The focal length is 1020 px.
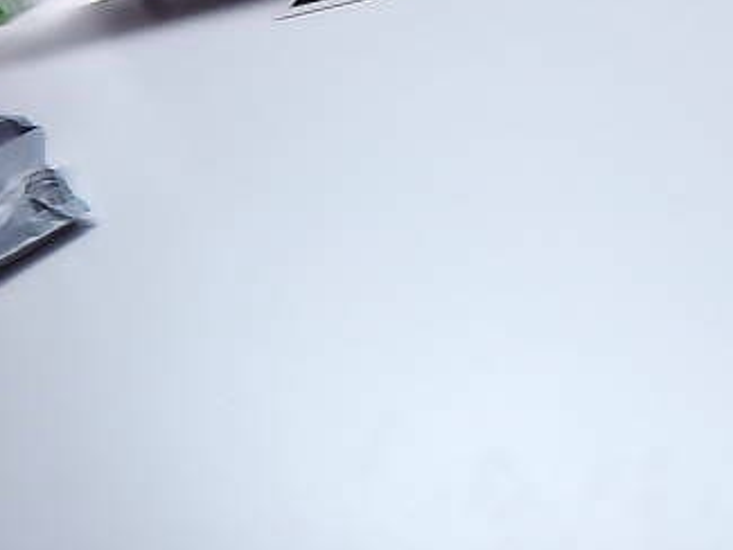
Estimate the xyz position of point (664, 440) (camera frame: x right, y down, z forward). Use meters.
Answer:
(0.102, 0.057, 0.341)

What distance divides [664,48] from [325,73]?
277 mm

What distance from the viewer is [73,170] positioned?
2.712ft

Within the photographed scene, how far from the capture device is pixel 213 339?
1.761 ft

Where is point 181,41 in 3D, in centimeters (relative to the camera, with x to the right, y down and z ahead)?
(-16.3, -20.8, 98.2)

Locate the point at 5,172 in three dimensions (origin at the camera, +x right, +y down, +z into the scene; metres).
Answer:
(-0.254, -0.071, 0.785)

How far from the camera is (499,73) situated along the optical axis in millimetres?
637

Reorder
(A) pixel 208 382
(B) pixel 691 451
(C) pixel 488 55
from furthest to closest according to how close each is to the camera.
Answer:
(C) pixel 488 55, (A) pixel 208 382, (B) pixel 691 451

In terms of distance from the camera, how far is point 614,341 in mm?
393

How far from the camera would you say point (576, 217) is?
18.63 inches

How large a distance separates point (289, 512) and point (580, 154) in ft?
0.78

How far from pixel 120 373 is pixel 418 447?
0.701 ft

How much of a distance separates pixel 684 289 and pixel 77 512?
0.921 ft

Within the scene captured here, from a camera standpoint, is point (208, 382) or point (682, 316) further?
point (208, 382)

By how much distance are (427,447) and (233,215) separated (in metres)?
0.29

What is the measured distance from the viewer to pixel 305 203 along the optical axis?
24.11 inches

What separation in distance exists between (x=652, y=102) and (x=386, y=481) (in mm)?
257

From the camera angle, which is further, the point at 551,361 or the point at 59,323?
the point at 59,323

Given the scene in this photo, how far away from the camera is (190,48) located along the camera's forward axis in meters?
0.96

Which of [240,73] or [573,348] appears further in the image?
[240,73]

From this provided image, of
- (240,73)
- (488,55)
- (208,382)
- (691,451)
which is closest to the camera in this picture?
(691,451)

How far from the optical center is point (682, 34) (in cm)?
57.1

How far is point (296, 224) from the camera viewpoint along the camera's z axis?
59.8 cm
